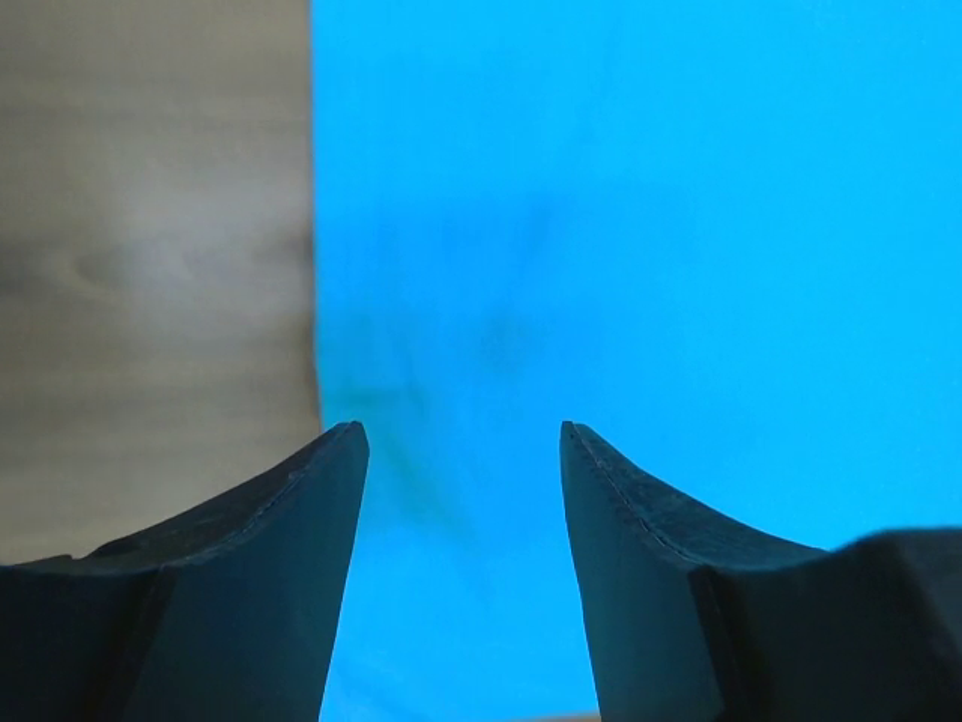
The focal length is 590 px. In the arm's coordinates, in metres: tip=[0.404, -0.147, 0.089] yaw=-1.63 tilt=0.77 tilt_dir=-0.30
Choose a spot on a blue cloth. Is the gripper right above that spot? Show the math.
Blue cloth: pixel (663, 224)
Spot straight below the gripper: (425, 385)
Gap right in the picture ≈ 0.095 m
Gap up in the picture ≈ 0.060 m
Picture right, in the arm's axes = (cos(yaw), sin(yaw)) = (cos(-1.63), sin(-1.63)) = (-0.059, -0.998)
Picture up, in the arm's axes = (-sin(yaw), cos(yaw)) = (0.998, -0.059)
Move = gap right * picture right + gap up * picture up = 0.095 * (-0.059, -0.998) + 0.060 * (0.998, -0.059) = (0.054, -0.098) m
New position = tip + move = (0.404, -0.147) + (0.054, -0.098) = (0.458, -0.245) m
Length of the move = sqrt(0.054^2 + (-0.098)^2) = 0.112 m
Lined up (within 0.02 m)? 0.112 >= 0.02, so no
